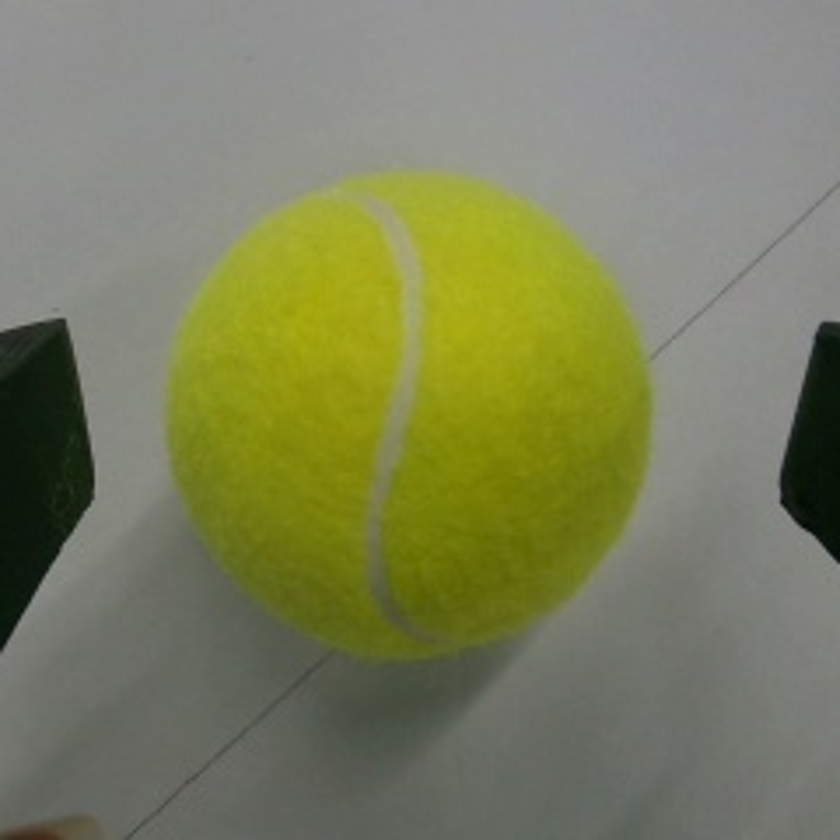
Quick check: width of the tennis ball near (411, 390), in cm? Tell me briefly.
Side to side, the width of the tennis ball near (411, 390) is about 5.9 centimetres.
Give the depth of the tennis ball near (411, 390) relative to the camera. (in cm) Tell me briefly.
Looking through the camera, the tennis ball near (411, 390) is about 7.9 centimetres away.
